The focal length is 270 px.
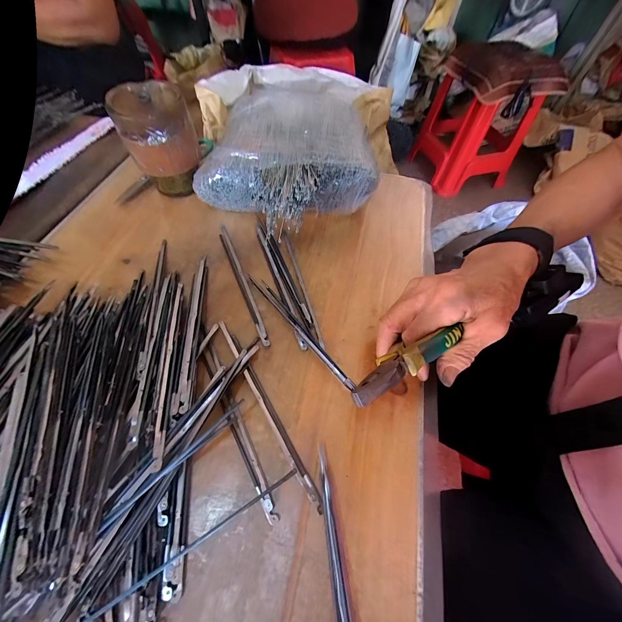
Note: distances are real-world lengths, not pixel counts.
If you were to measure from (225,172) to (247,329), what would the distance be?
0.189 meters

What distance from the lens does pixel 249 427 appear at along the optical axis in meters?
0.234

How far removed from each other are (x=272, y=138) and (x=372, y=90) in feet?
0.720

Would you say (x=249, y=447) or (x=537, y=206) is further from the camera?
(x=537, y=206)

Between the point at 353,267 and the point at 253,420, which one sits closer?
the point at 253,420

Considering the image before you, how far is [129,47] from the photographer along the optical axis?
2.395 feet

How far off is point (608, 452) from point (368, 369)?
20.5cm

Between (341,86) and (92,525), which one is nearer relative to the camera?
(92,525)

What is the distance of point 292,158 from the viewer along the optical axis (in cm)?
31.8

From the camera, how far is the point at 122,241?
0.346 m

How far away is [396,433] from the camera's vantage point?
233mm

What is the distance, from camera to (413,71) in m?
1.703

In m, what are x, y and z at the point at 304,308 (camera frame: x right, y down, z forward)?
(-0.007, -0.002, 0.289)

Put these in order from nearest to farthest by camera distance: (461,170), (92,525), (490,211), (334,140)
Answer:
(92,525) < (334,140) < (490,211) < (461,170)

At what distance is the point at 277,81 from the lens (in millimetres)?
516

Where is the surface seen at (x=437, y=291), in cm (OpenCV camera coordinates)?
(9.9, -1.5, 21.1)

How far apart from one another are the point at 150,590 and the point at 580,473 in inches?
13.55

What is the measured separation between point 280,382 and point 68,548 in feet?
0.546

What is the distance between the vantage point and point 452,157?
139.9cm

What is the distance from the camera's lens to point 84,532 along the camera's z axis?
16.5cm

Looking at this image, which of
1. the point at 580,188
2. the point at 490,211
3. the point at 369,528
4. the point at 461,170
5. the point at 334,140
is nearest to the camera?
the point at 369,528

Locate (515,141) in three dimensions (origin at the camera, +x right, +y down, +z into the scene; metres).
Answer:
(1.065, -0.885, 1.412)

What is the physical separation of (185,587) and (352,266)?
31.7 centimetres
